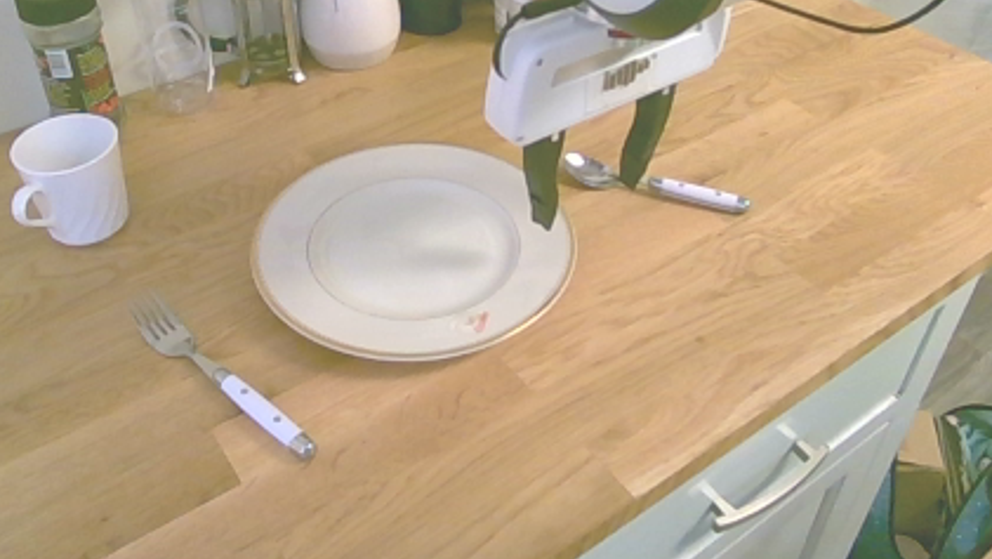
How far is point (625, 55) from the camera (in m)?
0.629
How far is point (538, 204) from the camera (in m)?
0.692
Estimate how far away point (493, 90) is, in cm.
60.3
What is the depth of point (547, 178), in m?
0.659
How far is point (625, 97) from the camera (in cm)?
64.9
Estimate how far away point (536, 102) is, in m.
0.599
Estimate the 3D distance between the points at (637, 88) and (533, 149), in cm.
8.4
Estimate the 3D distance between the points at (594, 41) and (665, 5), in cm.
16.4
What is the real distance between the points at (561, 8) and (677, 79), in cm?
13.5
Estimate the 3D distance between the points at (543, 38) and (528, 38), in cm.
0.9
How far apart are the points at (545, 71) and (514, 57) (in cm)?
2.3
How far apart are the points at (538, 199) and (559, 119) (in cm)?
8.8
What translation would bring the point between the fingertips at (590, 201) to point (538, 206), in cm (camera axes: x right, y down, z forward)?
-4.4, 0.2, -2.9
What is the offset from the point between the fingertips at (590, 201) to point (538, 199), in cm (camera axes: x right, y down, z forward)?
-4.4, -0.3, -3.5
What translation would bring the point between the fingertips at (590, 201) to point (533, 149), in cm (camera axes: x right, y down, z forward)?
-5.1, -3.9, -6.7
